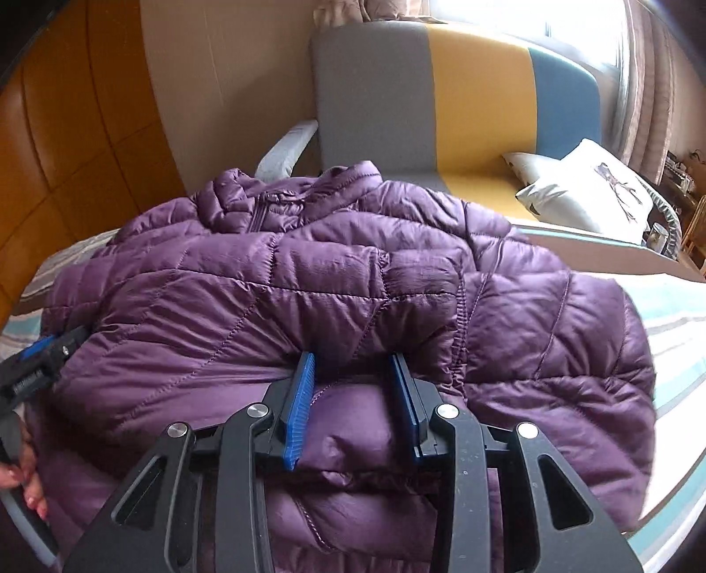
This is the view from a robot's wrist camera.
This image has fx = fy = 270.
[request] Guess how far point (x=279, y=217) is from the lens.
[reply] 20.4 cm
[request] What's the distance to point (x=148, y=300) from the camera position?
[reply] 13.2 cm
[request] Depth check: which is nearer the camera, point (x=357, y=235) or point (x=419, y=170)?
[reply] point (x=357, y=235)
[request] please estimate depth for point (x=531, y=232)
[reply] 22.0 cm
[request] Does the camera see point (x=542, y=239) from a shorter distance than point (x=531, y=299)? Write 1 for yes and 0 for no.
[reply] 0
